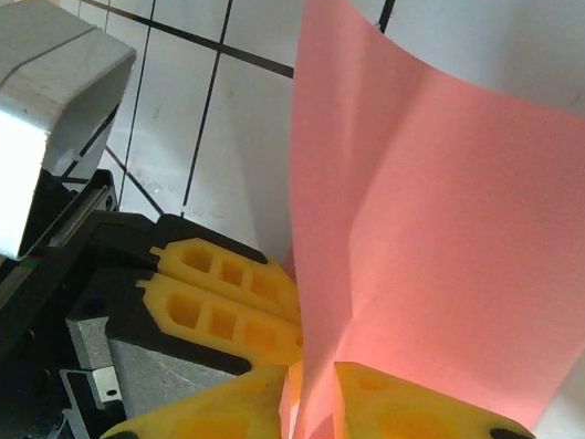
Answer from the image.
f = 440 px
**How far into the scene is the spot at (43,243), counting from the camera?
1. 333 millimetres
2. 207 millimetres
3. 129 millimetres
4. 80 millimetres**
3. 129 millimetres

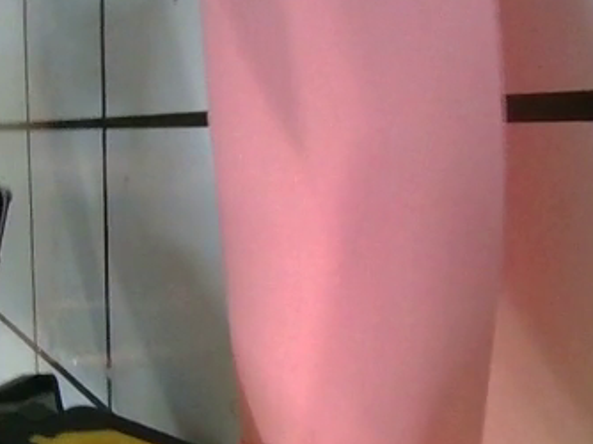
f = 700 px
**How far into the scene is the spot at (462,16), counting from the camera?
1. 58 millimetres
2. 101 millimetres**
2. 101 millimetres

